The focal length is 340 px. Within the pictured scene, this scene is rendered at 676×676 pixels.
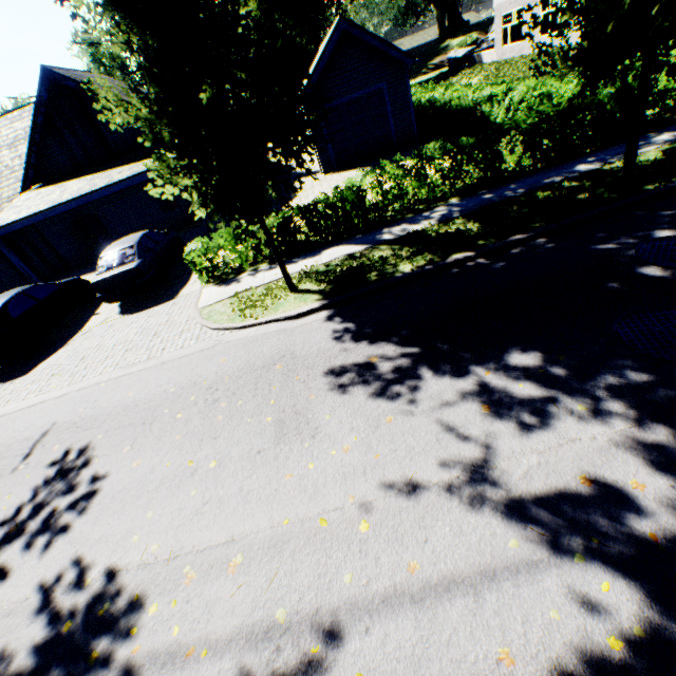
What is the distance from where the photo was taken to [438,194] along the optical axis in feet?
35.0

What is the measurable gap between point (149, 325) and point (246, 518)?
7177mm

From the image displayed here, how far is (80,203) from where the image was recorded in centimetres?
1370

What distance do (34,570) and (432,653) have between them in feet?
16.4

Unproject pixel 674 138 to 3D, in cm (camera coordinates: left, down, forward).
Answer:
(-836, -495, 840)

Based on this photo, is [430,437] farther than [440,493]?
Yes

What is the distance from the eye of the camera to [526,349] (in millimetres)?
4762

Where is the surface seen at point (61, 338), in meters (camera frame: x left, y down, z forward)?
(8.91, 0.02, 10.90)

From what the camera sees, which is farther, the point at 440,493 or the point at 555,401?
the point at 555,401

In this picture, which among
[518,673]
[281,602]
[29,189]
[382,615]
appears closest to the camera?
[518,673]

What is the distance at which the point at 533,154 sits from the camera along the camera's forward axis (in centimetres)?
939

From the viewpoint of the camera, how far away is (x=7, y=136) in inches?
735

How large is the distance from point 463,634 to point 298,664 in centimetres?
140

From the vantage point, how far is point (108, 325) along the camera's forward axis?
1048 centimetres

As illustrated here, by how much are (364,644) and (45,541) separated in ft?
15.3

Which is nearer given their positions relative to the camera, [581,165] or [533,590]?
[533,590]

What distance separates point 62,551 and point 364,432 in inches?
169

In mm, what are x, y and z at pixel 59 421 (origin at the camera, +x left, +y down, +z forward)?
(5729, 1728, 6957)

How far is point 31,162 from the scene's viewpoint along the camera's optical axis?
52.5 ft

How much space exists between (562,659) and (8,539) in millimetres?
6890

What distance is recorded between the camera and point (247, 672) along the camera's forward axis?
115 inches

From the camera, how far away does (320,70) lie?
600 inches

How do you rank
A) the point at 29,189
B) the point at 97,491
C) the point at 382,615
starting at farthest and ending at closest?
the point at 29,189 → the point at 97,491 → the point at 382,615
